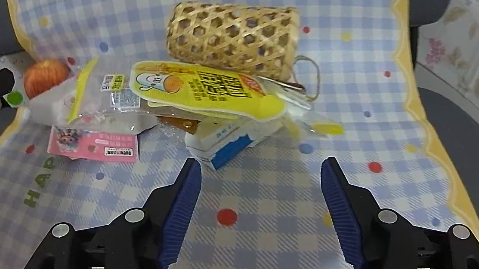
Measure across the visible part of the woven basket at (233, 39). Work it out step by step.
Real size ≈ 13.5 cm
Edges: (166, 28), (297, 46)
Size in the image = √((297 - 166)² + (46 - 28)²) = 132 px
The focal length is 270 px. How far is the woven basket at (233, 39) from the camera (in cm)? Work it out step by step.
Depth = focal length × real size / size in the image = 270 × 13.5 / 132 = 27.6 cm
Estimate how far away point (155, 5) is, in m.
0.29
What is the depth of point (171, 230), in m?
0.07
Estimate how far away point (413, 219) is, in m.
0.19
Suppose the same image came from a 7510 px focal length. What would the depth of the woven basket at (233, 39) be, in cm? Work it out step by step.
Depth = focal length × real size / size in the image = 7510 × 13.5 / 132 = 768.1 cm
